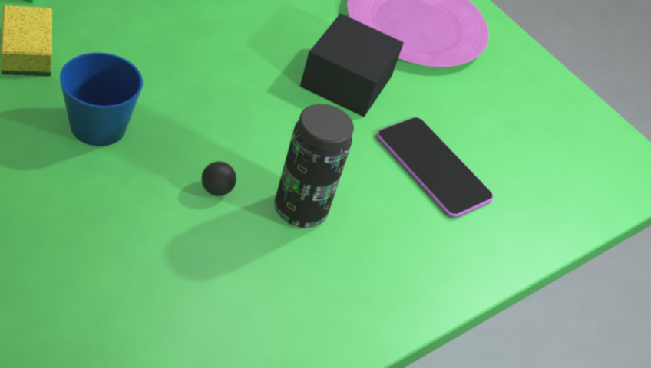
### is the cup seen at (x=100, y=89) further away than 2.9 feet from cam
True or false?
true

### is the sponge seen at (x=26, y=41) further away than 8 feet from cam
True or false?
false

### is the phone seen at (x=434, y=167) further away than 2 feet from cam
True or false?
true

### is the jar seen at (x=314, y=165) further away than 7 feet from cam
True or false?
false

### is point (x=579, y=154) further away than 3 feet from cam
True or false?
true

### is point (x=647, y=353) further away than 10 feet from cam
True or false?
false

